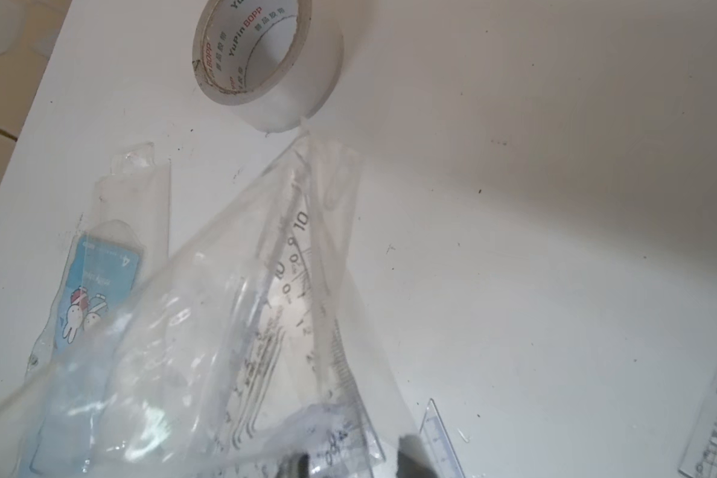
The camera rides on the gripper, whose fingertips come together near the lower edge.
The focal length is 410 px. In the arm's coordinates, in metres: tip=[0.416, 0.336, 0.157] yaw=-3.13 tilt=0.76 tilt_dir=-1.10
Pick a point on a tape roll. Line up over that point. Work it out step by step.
Tape roll: pixel (269, 40)
Going straight down, the gripper lands at: (448, 386)
Error right in the picture ≈ -0.124 m
Error up in the picture ≈ 0.232 m
Picture right, in the arm's axes = (cos(yaw), sin(yaw)) = (cos(-3.13), sin(-3.13)) = (-1.000, -0.012)
Picture up, in the arm's axes = (-sin(yaw), cos(yaw)) = (0.012, -1.000)
Move = error right × picture right + error up × picture up = -0.124 × (-1.000, -0.012) + 0.232 × (0.012, -1.000) = (0.127, -0.231) m
Goal = tip + move = (0.416, 0.336) + (0.127, -0.231) = (0.543, 0.105) m
Distance to move = √(0.127² + (-0.231)²) = 0.264 m
Lined up to begin with (within 0.02 m)? 0.264 ≥ 0.02, so no
